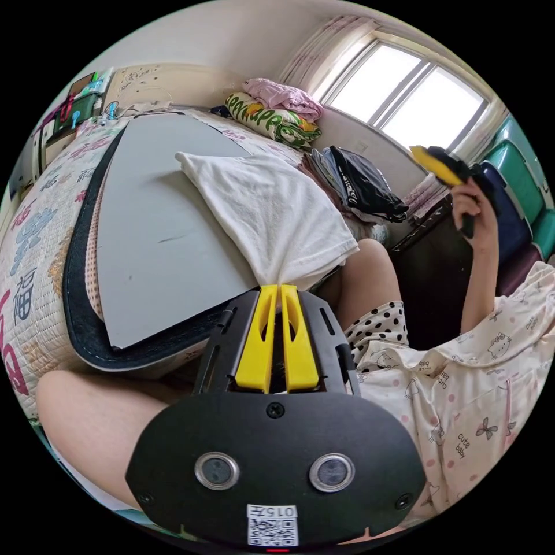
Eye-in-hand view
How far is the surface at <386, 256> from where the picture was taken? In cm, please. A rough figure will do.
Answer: 61 cm
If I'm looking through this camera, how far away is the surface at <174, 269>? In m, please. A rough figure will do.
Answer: 0.24 m
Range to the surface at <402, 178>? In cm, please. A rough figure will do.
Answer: 123 cm
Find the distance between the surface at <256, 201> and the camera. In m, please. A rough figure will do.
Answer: 0.37 m
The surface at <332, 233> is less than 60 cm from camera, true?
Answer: yes
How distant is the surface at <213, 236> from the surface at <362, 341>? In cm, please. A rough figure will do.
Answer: 50 cm
